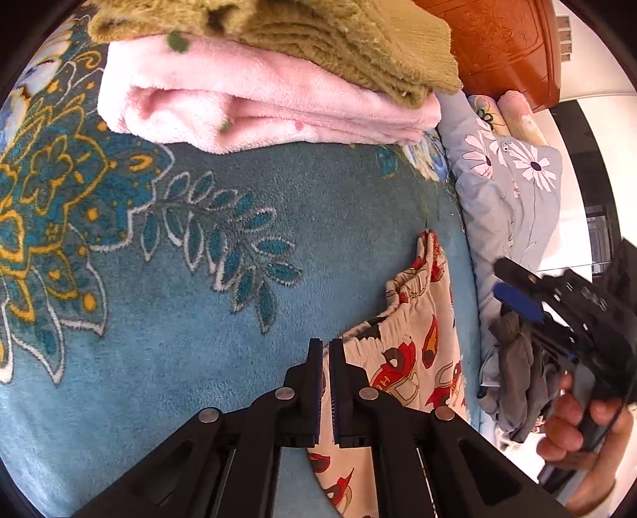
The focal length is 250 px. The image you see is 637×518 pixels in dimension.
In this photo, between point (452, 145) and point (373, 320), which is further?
point (452, 145)

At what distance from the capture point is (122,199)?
86mm

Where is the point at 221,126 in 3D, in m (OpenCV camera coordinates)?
(-0.054, -0.083, 0.106)

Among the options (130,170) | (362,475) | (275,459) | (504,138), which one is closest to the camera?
(275,459)

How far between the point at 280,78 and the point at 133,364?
0.519 feet

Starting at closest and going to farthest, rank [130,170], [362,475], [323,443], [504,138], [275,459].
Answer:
[275,459], [130,170], [323,443], [362,475], [504,138]

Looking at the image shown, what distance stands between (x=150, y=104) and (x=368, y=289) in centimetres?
19.7

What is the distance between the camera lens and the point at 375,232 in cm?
20.8

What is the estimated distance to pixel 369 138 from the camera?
21.0cm

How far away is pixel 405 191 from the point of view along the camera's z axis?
25.5 cm

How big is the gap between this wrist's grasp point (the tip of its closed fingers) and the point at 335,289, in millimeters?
50

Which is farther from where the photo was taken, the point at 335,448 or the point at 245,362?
the point at 335,448

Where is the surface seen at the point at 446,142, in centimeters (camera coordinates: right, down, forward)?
(23.1, -25.7, 36.0)

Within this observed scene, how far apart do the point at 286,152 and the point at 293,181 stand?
0.024 metres

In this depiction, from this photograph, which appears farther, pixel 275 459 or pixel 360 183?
pixel 360 183

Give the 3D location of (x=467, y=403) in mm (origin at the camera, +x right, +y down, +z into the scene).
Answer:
(270, 227, 353)

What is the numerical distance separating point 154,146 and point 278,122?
82 mm

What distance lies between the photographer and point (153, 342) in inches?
3.68

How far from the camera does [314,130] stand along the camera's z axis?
15.7 centimetres

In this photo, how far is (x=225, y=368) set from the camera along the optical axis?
4.54 inches

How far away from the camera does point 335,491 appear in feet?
0.482

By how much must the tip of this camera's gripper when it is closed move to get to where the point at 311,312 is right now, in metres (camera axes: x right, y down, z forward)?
(-0.007, -0.015, 0.025)

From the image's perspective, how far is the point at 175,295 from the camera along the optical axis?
104mm

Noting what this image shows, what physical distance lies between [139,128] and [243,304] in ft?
0.370

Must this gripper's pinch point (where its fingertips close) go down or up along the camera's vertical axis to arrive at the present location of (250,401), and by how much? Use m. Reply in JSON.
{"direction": "down", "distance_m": 0.032}

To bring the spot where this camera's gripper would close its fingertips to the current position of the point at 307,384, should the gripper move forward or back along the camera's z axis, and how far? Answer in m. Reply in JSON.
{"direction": "back", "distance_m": 0.046}

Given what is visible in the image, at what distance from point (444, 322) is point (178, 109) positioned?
276 mm
